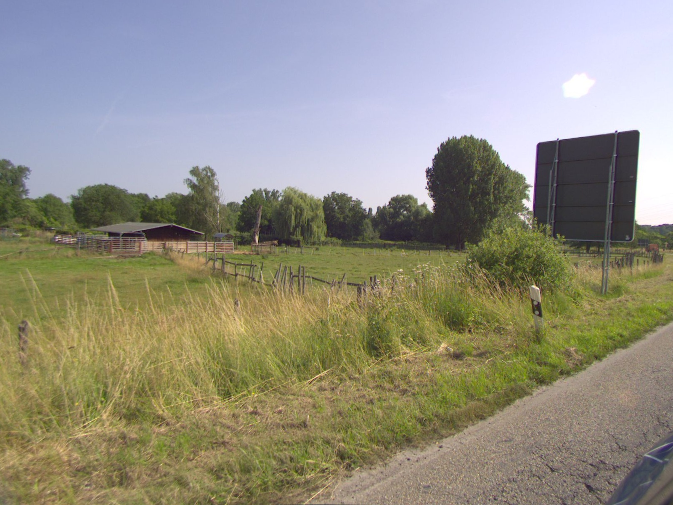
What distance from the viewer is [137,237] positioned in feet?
182

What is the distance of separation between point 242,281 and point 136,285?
237 inches

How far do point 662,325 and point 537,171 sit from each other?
27.0ft

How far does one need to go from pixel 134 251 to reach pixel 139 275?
2590 cm

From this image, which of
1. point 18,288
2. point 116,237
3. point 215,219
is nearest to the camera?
point 18,288

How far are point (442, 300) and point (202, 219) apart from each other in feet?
232

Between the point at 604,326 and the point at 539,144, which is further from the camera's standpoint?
the point at 539,144

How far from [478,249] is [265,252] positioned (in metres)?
44.8

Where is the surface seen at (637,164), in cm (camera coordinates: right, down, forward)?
(944, -267, 1346)

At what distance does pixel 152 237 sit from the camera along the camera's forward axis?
5717 centimetres

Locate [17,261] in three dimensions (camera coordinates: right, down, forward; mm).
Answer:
(-28180, 795, 35869)

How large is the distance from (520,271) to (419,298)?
12.7 ft

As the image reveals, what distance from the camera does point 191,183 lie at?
71.5 metres

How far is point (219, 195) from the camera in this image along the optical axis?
71.6 m

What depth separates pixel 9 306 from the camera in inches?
618

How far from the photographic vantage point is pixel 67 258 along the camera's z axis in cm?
4192

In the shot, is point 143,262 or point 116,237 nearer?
point 143,262

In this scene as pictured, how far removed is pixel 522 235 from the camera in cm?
1131

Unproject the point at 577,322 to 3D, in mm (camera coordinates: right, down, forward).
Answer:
(5253, 1473, 9327)

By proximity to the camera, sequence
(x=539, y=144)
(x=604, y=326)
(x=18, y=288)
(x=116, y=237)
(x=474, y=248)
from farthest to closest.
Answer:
(x=116, y=237) > (x=18, y=288) > (x=539, y=144) > (x=474, y=248) > (x=604, y=326)

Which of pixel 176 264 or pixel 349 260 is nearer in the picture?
pixel 176 264

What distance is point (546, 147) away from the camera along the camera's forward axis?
607 inches

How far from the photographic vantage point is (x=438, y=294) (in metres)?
8.56
